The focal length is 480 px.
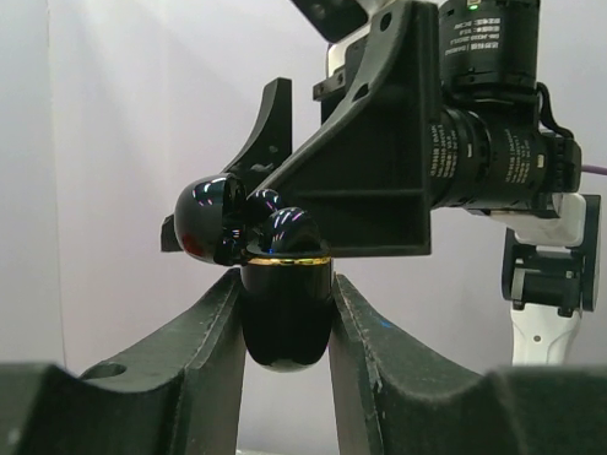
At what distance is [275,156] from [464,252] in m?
0.553

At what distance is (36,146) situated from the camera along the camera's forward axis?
2.853 feet

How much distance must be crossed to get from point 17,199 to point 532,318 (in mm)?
828

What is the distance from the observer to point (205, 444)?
7.4 centimetres

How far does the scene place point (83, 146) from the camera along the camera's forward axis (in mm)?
887

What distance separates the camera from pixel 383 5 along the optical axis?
0.242 m

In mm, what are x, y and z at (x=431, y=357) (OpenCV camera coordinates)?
(22, 22, 83)

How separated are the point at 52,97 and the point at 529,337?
35.05 inches

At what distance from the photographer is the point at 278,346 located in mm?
109

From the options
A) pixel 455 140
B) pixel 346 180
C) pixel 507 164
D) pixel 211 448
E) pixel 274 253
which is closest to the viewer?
pixel 211 448

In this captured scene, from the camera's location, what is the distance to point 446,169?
0.242 m

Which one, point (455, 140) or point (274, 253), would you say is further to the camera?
point (455, 140)

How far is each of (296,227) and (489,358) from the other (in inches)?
29.24

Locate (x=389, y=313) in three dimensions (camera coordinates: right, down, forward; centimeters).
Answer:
(14.0, 14.0, 79.0)

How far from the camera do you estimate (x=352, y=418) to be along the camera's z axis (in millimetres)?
82

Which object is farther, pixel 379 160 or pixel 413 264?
pixel 413 264

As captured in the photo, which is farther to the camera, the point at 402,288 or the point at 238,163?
the point at 402,288

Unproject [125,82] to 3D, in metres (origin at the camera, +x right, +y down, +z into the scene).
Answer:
(-0.320, -0.260, 0.852)

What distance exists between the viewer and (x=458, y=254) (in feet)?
2.475

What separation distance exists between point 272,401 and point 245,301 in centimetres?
80.0

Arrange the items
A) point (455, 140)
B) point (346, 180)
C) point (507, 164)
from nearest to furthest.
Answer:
point (346, 180) → point (455, 140) → point (507, 164)

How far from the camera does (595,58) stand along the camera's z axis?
68.2 cm

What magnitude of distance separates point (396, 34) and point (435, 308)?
64.7cm
